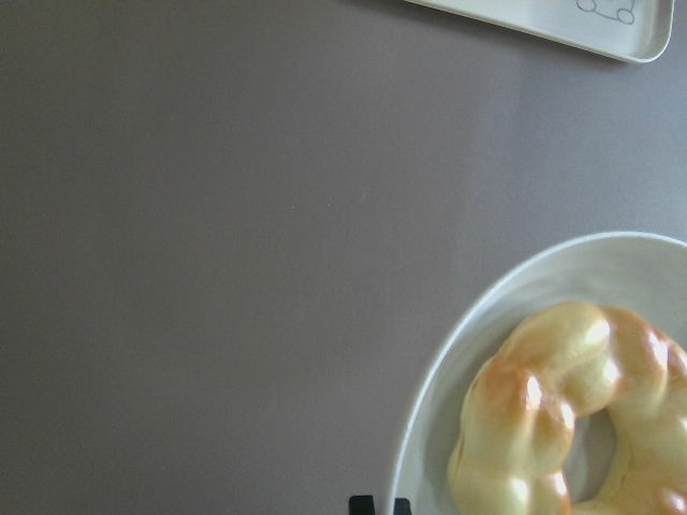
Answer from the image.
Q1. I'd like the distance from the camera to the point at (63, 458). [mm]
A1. 309 millimetres

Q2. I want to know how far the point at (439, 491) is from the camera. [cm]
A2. 18.8 centimetres

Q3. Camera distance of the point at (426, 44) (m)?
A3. 0.371 metres

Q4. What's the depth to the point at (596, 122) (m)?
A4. 0.418 metres

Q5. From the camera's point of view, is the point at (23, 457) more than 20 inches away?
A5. No

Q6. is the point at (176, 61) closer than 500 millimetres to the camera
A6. Yes

